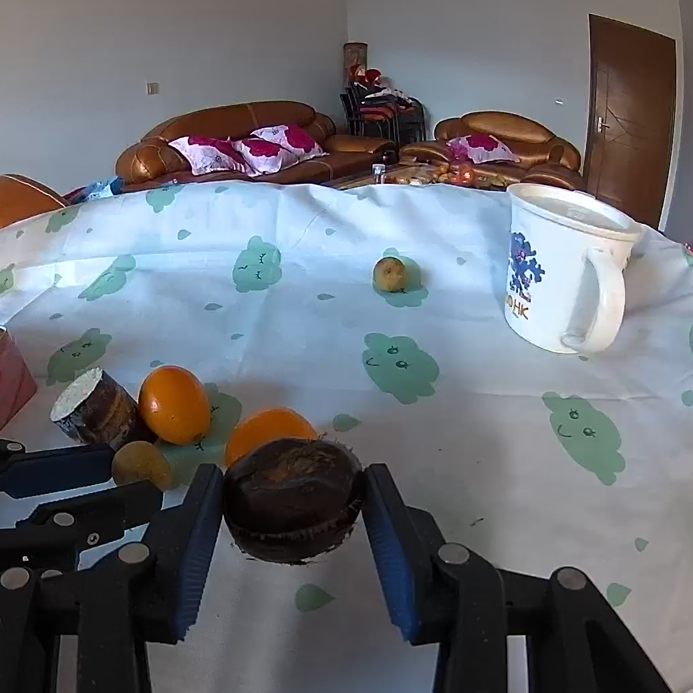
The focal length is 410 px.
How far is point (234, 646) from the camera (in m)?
0.12
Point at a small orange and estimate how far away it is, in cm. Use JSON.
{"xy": [175, 407], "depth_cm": 18.5}
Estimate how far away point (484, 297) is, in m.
0.30
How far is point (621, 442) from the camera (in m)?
0.17
